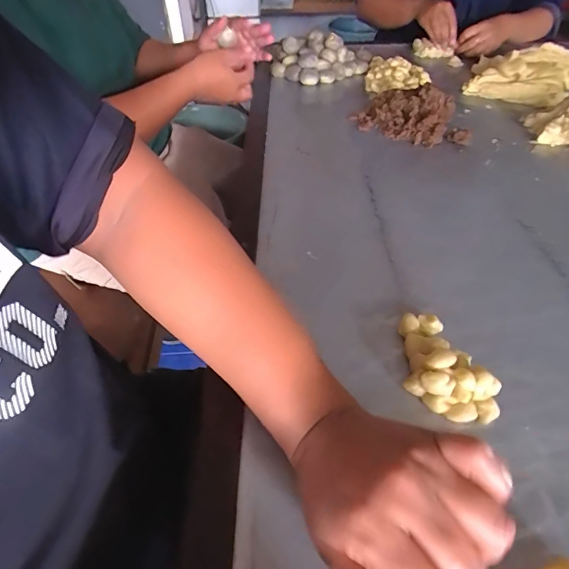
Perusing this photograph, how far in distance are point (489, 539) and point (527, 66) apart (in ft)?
2.942

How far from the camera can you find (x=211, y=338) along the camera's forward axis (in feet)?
0.955

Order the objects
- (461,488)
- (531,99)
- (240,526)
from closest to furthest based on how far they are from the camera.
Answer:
(461,488)
(240,526)
(531,99)

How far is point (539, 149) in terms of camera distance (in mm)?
630

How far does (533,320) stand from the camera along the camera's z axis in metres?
0.367

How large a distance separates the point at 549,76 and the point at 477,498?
880 mm

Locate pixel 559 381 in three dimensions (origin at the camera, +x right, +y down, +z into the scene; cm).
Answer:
(23.3, 8.2, 32.7)

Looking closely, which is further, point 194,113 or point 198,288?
point 194,113

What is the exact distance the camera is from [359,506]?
0.193 m

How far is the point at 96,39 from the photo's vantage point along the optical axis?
637mm

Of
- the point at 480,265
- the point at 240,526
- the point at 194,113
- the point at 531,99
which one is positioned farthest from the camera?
the point at 194,113

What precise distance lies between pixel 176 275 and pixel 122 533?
237 mm

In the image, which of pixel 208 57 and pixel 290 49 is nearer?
pixel 208 57

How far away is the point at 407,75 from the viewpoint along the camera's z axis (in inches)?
33.32

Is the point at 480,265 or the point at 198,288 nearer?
the point at 198,288

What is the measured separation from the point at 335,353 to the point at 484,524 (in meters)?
0.188

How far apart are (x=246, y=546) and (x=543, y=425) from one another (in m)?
0.242

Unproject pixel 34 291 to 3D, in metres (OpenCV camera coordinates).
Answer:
(-0.141, 0.004, 0.221)

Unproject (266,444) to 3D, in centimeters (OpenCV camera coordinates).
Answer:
(-1.4, 12.1, 29.4)

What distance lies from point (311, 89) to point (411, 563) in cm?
88.6

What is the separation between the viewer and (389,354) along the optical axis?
358 mm

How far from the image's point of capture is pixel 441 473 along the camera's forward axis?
0.661ft

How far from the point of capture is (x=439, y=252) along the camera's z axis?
1.474ft
